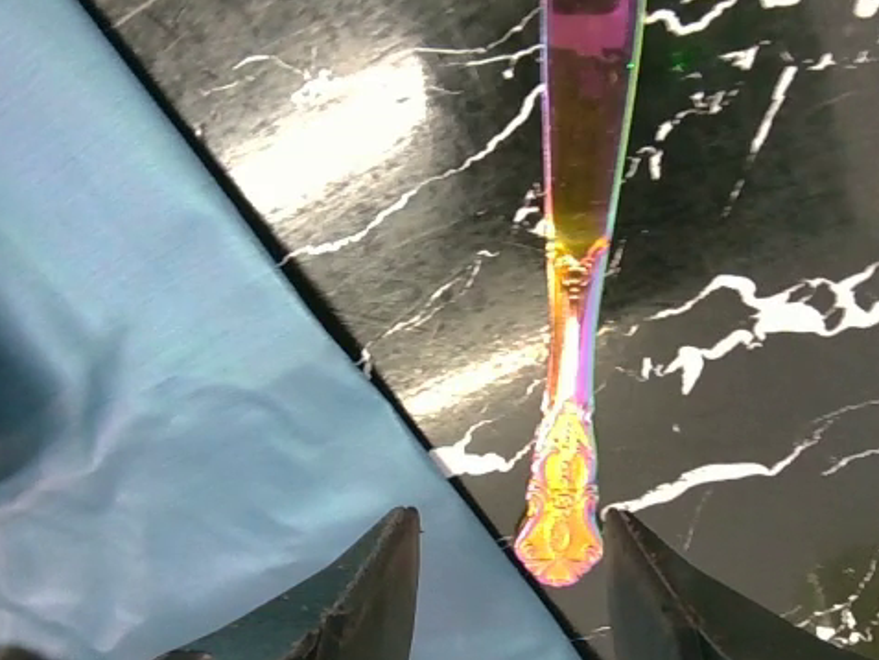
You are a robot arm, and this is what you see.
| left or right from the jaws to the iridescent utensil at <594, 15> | Right. |
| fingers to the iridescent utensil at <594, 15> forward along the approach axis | 6 cm. |
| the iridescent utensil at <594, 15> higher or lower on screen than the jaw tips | Higher. |
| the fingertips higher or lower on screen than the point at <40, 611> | Higher. |
